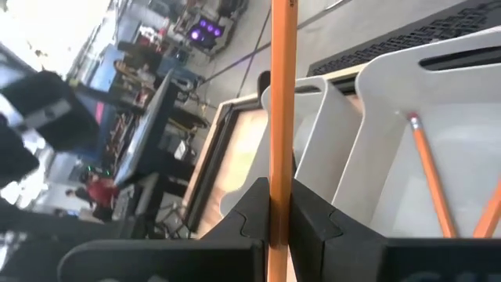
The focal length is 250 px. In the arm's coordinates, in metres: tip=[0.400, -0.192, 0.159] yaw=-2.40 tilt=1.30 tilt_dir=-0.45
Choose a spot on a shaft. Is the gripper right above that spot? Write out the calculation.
Shaft: pixel (282, 157)
Where the gripper would land: (453, 263)
Gap right in the picture ≈ 0.022 m (measured in the arm's xy plane; from this camera angle, the point appears left of the landing spot)
Gap up in the picture ≈ -0.007 m (measured in the arm's xy plane; from this camera angle, the point appears above the landing spot)
Picture right, in the arm's axes = (cos(yaw), sin(yaw)) = (cos(-2.40), sin(-2.40)) = (-0.737, -0.675)
Picture up, in the arm's axes = (-sin(yaw), cos(yaw)) = (0.675, -0.737)
Move = gap right × picture right + gap up × picture up = 0.022 × (-0.737, -0.675) + (-0.007) × (0.675, -0.737) = (-0.021, -0.010) m
Goal = tip + move = (0.400, -0.192) + (-0.021, -0.010) = (0.379, -0.202) m
Length of the move = √((-0.021)² + (-0.010)²) = 0.023 m
Lined up (within 0.02 m)? 0.023 ≥ 0.02, so no
